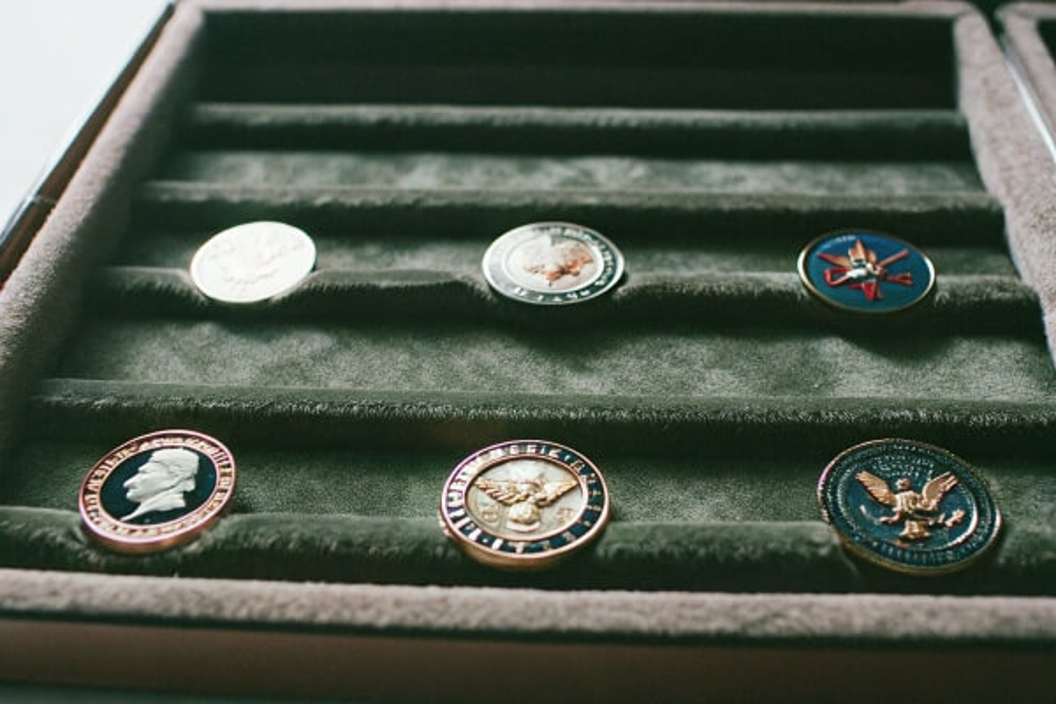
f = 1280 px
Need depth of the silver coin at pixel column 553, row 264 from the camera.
Measured from the camera, the silver coin at pixel column 553, row 264 is 36.2 cm away.

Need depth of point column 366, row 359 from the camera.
Measured from the camera, point column 366, row 359 is 34.9 cm away.

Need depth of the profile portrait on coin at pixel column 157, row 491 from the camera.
Measured from the camera, the profile portrait on coin at pixel column 157, row 491 is 30.4 cm away.

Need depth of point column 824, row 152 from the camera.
Measured from the camera, point column 824, row 152 is 42.0 cm away.

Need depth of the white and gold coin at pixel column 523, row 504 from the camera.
Measured from the camera, the white and gold coin at pixel column 523, row 504 is 30.0 cm away.

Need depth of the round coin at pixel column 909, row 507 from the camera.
Measured from the camera, the round coin at pixel column 909, row 507 is 30.0 cm away.

